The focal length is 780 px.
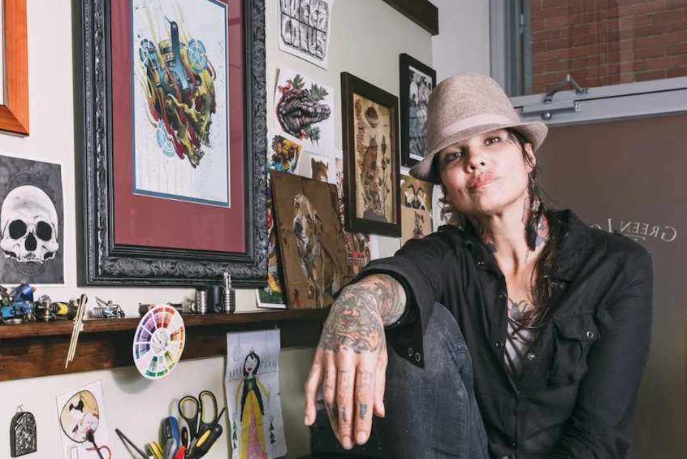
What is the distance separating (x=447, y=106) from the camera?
172 cm

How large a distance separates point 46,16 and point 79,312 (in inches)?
21.4

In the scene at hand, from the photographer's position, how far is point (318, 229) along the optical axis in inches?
84.5

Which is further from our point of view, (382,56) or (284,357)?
(382,56)

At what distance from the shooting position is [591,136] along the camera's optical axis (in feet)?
10.6

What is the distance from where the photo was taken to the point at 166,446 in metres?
1.57

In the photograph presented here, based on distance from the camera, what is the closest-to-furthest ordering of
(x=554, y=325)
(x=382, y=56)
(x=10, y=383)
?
(x=10, y=383) → (x=554, y=325) → (x=382, y=56)

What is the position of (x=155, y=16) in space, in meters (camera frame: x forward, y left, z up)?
(1.63, 0.40, 0.45)

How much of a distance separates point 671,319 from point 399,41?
1498 millimetres

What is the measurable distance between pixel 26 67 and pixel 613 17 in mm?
2626

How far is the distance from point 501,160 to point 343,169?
73 cm

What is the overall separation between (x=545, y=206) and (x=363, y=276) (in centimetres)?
70

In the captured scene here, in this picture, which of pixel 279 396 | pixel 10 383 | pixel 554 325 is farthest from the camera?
pixel 279 396

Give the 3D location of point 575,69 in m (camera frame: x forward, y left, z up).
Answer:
(3.31, -0.99, 0.68)

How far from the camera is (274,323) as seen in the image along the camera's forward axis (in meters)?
1.98

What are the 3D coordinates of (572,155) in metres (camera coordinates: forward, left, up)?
(3.27, -0.96, 0.31)

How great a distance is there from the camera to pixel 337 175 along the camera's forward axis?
2.31 m

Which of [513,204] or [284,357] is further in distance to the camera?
[284,357]

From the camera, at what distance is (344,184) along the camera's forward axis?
2.33 metres

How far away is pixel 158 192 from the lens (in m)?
1.61

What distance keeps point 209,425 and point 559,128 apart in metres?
2.22

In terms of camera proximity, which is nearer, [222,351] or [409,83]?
[222,351]

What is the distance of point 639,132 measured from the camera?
3139 millimetres
